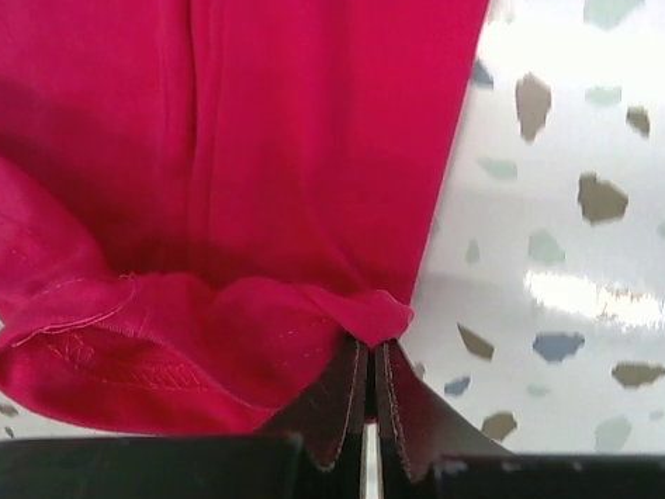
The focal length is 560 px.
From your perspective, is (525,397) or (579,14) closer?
(579,14)

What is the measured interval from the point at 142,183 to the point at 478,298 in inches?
5.21

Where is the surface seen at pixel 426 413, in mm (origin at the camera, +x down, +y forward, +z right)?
(26, 87, 15)

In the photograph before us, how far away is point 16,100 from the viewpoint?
0.713ft

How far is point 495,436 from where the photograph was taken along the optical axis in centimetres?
21.7

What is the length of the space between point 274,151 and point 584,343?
134 mm

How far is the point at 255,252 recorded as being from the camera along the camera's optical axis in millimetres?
204

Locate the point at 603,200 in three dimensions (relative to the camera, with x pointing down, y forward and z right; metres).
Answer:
(-0.017, 0.186, 0.094)

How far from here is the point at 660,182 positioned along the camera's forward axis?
18.1 cm

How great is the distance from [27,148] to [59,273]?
2.67 inches

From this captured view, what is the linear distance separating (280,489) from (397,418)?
53mm

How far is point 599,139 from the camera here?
0.597ft

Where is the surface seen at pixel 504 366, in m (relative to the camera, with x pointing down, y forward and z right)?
(0.045, 0.209, 0.067)

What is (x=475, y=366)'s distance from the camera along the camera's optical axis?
0.211 metres

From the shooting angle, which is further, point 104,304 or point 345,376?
point 104,304

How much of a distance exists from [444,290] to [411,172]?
4.7 centimetres

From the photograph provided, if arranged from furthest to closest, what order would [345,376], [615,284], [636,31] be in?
[615,284], [636,31], [345,376]

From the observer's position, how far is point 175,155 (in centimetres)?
20.5

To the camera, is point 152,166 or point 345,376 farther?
point 152,166

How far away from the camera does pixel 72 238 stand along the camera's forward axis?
0.612 feet

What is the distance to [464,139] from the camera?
7.55 inches

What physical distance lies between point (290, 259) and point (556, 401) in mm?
117

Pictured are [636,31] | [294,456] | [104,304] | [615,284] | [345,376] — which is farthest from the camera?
[615,284]
